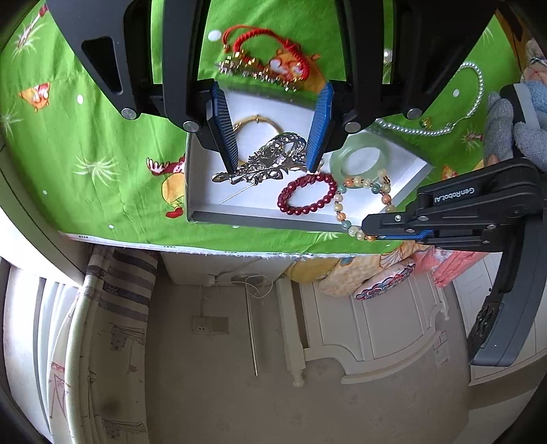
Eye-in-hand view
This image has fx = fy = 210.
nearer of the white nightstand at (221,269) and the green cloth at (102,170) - the green cloth
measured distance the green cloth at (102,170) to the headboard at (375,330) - 138 cm
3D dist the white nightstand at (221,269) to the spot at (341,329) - 72 cm
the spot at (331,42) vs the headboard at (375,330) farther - the headboard at (375,330)
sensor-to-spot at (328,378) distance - 83 cm
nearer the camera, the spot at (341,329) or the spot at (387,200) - the spot at (387,200)
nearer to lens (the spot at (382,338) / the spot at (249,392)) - the spot at (249,392)
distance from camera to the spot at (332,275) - 97 cm
